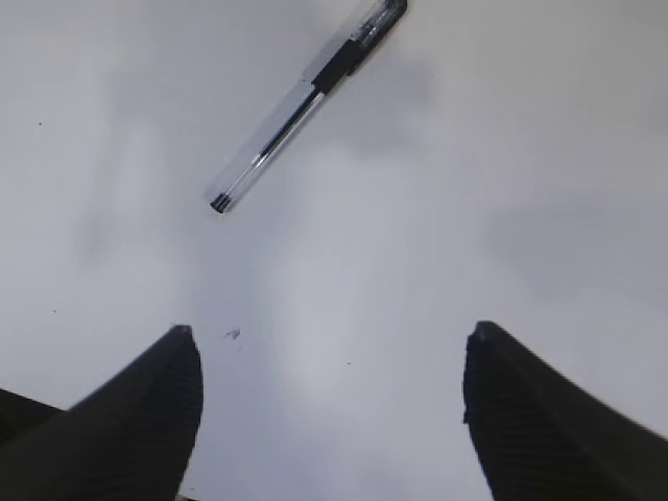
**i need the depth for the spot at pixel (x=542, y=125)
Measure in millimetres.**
Approximately 281 millimetres

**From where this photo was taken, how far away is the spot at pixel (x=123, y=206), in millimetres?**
Approximately 267 millimetres

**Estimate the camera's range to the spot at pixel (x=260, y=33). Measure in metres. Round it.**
Approximately 0.26 metres

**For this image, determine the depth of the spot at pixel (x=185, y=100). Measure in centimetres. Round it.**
Approximately 26 centimetres

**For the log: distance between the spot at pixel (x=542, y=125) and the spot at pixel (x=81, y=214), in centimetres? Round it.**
Approximately 25 centimetres

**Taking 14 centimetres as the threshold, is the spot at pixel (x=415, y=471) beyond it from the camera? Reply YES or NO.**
YES

